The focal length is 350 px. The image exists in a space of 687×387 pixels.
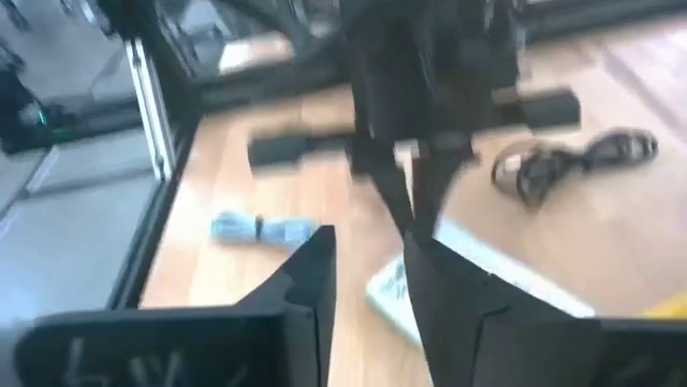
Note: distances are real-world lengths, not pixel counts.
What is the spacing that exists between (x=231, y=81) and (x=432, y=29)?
0.387m

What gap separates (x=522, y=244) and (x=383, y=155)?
14.0 centimetres

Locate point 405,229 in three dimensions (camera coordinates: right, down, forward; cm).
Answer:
(3.8, 2.1, 21.5)

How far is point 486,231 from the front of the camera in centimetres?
26.8

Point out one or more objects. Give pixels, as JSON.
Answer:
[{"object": "black cord", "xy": [568, 161]}]

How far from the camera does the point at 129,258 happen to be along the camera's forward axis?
32.0cm

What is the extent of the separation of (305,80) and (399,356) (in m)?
0.331

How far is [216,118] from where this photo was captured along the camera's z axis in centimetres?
44.7

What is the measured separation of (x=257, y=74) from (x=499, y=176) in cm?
32.6

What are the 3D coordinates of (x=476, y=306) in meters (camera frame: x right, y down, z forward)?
(0.024, 0.020, 0.064)

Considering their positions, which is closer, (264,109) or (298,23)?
(298,23)

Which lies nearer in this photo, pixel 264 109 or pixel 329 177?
pixel 329 177

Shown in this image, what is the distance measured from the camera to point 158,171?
0.385m

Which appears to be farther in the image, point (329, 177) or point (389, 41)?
point (329, 177)

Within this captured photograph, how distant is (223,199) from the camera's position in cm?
35.0

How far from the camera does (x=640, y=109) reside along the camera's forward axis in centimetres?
31.6

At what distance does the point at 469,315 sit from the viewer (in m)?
0.064

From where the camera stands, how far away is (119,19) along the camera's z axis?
359 mm
